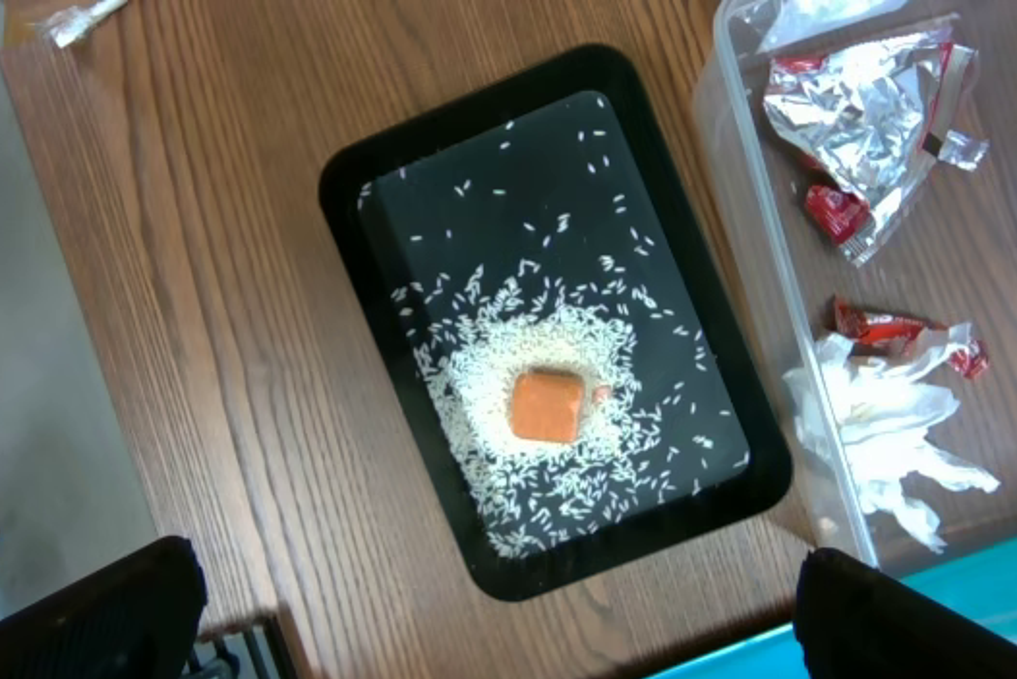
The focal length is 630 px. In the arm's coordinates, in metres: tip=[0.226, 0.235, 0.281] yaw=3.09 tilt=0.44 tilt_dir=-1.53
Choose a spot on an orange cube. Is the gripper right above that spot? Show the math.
Orange cube: at (548, 395)
Going straight down, the gripper lands at: (519, 402)
Error right in the image ≈ 0.016 m
Error up in the image ≈ 0.004 m
Image right, in the arm's axes = (cos(yaw), sin(yaw)) = (cos(3.09), sin(3.09)) = (-0.999, 0.052)
Image up, in the arm's axes = (-sin(yaw), cos(yaw)) = (-0.052, -0.999)
Move = error right · image right + error up · image up = 0.016 · (-0.999, 0.052) + 0.004 · (-0.052, -0.999) = (-0.016, -0.003) m
Goal = tip + move = (0.226, 0.235) + (-0.016, -0.003) = (0.210, 0.232) m
Distance to move = √((-0.016)² + (-0.003)²) = 0.016 m
Lined up (within 0.02 m)? 0.016 < 0.02, so yes
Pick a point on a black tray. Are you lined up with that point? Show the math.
Black tray: at (590, 68)
Going straight down, the gripper lands at: (519, 402)
Error right in the image ≈ 0.040 m
Error up in the image ≈ 0.194 m
Image right, in the arm's axes = (cos(yaw), sin(yaw)) = (cos(3.09), sin(3.09)) = (-0.999, 0.052)
Image up, in the arm's axes = (-sin(yaw), cos(yaw)) = (-0.052, -0.999)
Move = error right · image right + error up · image up = 0.040 · (-0.999, 0.052) + 0.194 · (-0.052, -0.999) = (-0.050, -0.192) m
Goal = tip + move = (0.226, 0.235) + (-0.050, -0.192) = (0.176, 0.043) m
Distance to move = √((-0.050)² + (-0.192)²) = 0.198 m
Lined up (within 0.02 m)? 0.198 ≥ 0.02, so no
